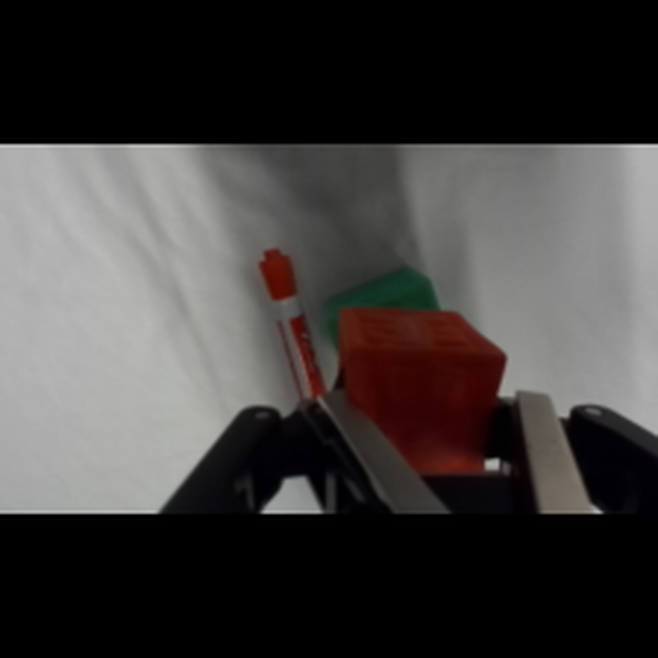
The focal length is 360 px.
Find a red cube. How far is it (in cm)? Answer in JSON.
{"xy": [430, 383], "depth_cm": 11.3}
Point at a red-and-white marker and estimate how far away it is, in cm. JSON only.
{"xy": [277, 271], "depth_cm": 20.3}
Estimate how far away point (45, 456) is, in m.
0.251
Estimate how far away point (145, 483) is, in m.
0.257
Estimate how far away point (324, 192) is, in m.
0.202
